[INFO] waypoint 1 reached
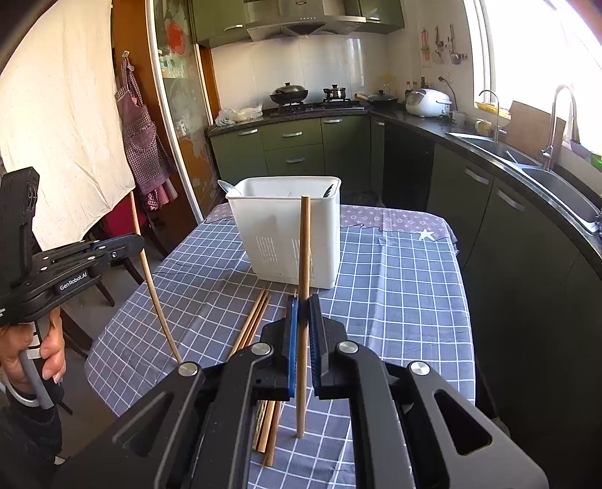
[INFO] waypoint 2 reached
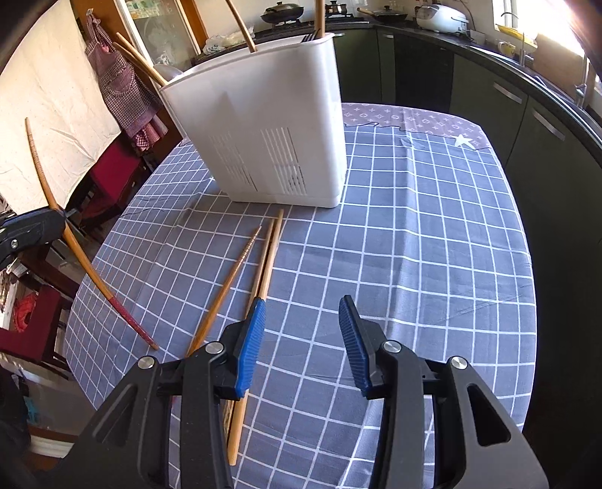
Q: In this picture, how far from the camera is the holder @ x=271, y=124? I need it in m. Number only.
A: 0.154
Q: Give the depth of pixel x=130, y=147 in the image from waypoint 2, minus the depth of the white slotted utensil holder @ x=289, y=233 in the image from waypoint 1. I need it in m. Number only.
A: 0.786
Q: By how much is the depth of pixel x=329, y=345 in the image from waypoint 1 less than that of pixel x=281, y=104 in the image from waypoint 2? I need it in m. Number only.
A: 0.050
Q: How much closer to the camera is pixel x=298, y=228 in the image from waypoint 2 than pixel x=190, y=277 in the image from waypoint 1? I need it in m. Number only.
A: 0.187
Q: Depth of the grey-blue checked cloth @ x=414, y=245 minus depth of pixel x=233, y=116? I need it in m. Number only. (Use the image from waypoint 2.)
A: 0.035
